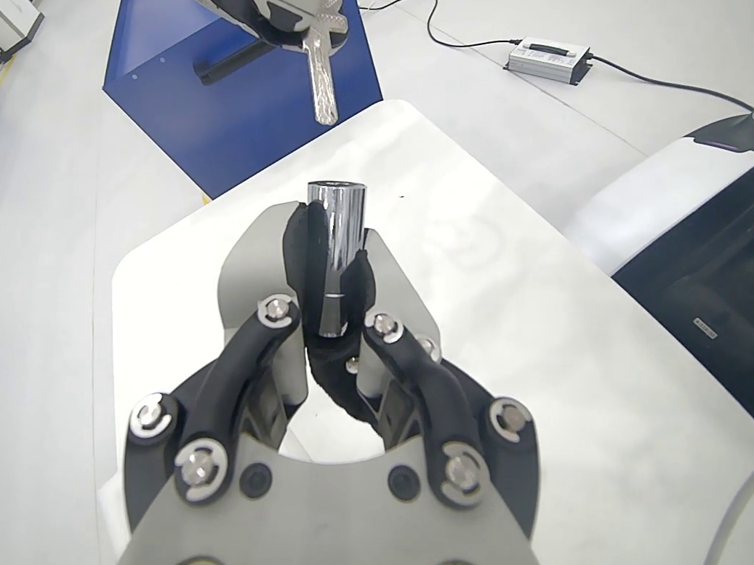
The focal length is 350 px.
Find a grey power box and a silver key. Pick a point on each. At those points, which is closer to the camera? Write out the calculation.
Grey power box: pixel (558, 61), depth ≈ 125.2 cm
Silver key: pixel (315, 42), depth ≈ 11.7 cm
Comparison: 11.7 < 125.2
Closer: silver key
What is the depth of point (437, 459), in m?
0.06
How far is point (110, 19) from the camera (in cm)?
374.4
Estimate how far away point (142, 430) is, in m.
0.07
